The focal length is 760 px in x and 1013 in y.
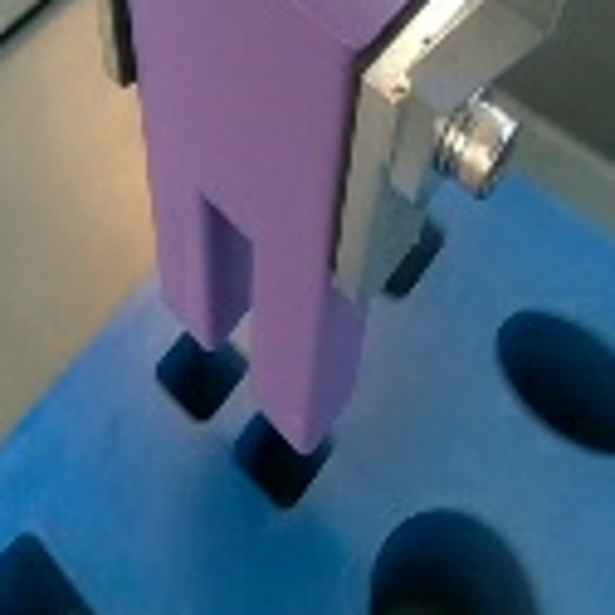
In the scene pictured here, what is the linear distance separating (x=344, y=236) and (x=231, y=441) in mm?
101

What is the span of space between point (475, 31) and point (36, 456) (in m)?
0.16

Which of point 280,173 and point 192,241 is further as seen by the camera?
point 192,241

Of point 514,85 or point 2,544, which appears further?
point 514,85

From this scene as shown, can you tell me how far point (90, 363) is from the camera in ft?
0.76

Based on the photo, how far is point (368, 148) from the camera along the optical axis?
4.55 inches

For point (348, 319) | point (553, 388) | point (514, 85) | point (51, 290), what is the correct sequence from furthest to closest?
point (514, 85), point (51, 290), point (553, 388), point (348, 319)

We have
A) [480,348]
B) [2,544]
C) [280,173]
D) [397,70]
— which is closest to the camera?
[397,70]

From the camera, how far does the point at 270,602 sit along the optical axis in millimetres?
198

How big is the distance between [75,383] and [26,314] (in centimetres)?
8.6

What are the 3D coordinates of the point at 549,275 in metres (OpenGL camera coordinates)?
(0.074, 0.007, -0.247)

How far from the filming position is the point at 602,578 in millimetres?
202

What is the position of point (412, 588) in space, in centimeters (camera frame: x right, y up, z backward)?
(3.1, -6.4, -23.8)

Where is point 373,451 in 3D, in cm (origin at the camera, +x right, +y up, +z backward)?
(1.8, -3.0, -21.8)

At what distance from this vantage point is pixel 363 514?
20.9cm

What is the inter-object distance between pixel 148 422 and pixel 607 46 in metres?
0.23

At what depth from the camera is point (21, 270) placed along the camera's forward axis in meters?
0.31

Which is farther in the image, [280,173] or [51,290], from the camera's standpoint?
[51,290]

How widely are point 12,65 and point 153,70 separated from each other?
262 millimetres

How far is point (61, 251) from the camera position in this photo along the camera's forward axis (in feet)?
1.03

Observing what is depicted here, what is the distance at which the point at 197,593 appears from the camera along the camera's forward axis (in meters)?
0.20

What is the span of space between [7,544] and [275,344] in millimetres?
97

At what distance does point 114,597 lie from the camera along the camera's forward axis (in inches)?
7.78
